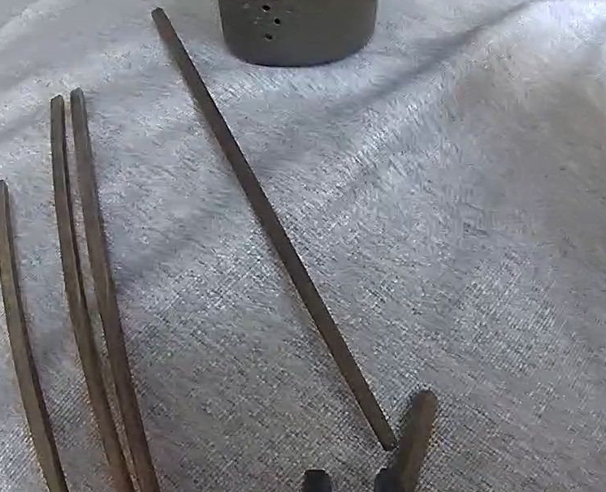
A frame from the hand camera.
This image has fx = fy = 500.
Could you estimate how far the point at <119, 415> is from the camera? (in millimeters)
146 mm
which one closer to camera, the point at <520, 291> or the point at <595, 412>?
The point at <595, 412>
Tell me: the point at <318, 91> or the point at <230, 430>, which is nearer the camera?
The point at <230, 430>
i need the depth for the point at <101, 43>
(in millimeters)
249 mm
Give me the range from the camera to the point at <385, 207>. (in millimeters)
180 mm
Distance of the point at <101, 43> relative to the point at <595, 412>? (in millimeters)
292 mm
